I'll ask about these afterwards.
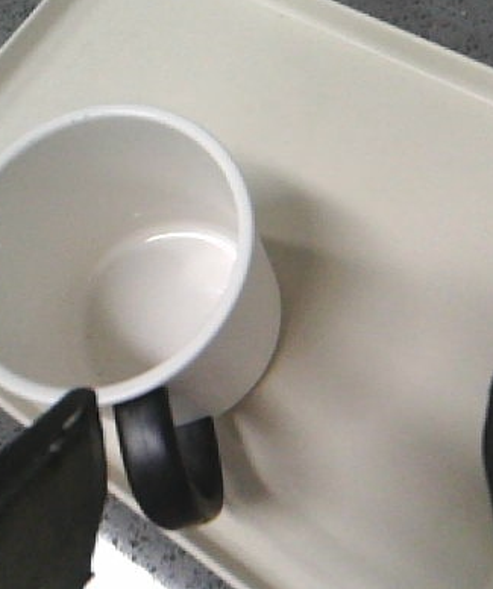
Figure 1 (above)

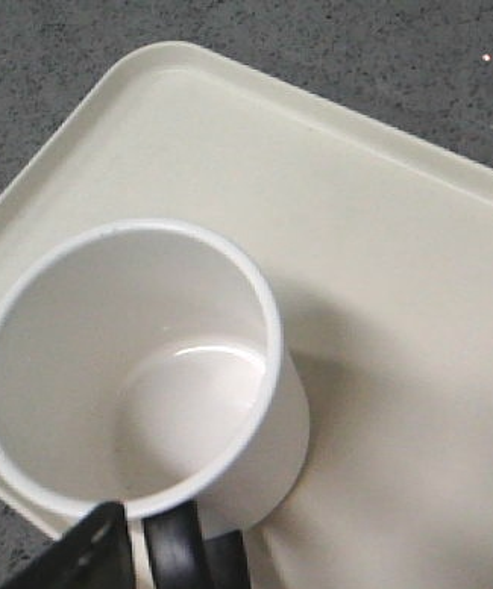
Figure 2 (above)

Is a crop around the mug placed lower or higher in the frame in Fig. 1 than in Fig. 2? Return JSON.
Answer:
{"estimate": "higher"}
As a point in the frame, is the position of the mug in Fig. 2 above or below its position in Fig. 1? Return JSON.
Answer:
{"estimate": "below"}
